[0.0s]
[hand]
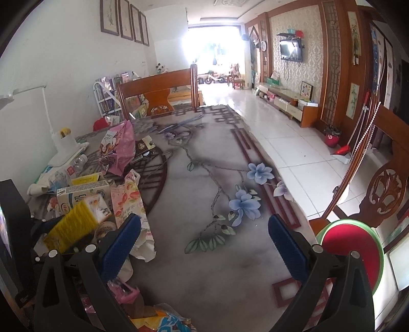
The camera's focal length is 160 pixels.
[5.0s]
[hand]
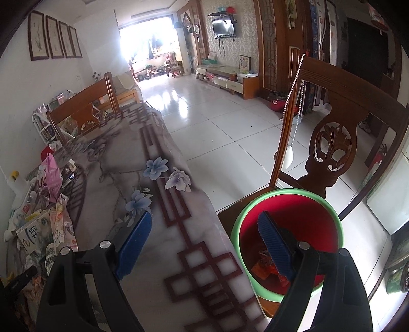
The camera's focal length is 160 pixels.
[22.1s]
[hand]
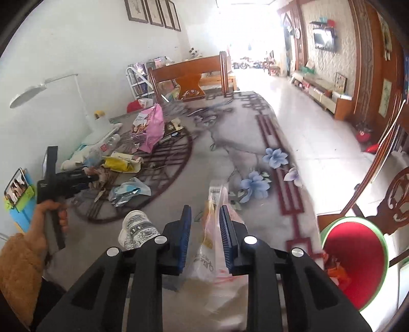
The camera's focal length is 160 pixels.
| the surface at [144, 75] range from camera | 1005 millimeters |
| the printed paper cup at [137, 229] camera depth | 203 millimeters |
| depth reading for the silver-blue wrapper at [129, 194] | 284 millimeters |
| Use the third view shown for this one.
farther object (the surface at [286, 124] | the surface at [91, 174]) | the surface at [286, 124] |
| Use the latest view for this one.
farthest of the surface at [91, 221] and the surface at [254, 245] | the surface at [91, 221] |
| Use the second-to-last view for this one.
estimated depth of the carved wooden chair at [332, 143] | 360 millimeters |
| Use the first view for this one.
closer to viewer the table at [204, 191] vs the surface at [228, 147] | the table at [204, 191] |
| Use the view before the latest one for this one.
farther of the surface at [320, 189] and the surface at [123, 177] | the surface at [320, 189] |
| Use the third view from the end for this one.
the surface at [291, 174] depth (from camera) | 1369 millimeters |
